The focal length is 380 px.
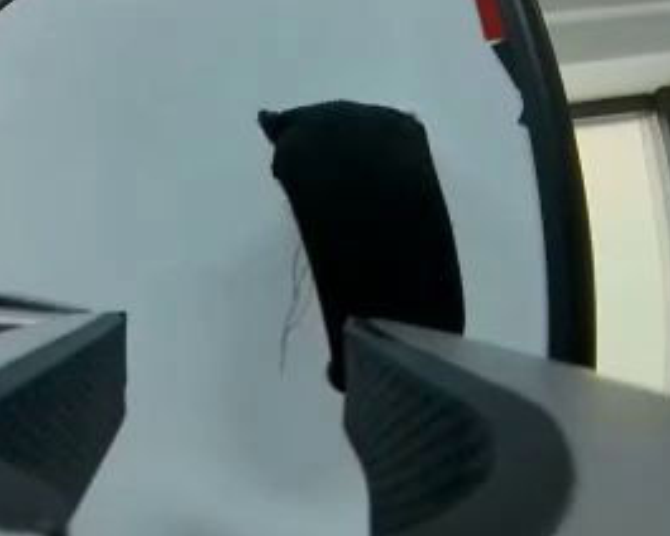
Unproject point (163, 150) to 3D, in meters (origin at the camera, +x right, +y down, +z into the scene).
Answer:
(-0.127, -0.082, 0.255)

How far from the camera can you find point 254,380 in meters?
0.229

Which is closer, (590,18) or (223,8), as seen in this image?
(223,8)

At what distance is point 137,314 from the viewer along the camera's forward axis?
25.7cm

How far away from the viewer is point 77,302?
28.0cm

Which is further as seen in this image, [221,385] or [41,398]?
[221,385]

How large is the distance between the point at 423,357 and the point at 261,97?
0.205 metres

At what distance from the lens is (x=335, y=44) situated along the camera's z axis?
0.212 m

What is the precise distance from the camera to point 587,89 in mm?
1091

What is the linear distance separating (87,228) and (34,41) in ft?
1.065

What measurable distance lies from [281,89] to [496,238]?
15.4 centimetres

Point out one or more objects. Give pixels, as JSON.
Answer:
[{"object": "eraser", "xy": [365, 211]}]

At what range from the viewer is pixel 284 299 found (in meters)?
0.224

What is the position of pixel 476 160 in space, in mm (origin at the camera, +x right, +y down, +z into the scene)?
(74, -51, 190)

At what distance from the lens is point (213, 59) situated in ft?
0.793

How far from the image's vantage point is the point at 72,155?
11.48 inches

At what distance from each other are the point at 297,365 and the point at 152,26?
301 mm

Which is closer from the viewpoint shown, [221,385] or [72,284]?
[221,385]
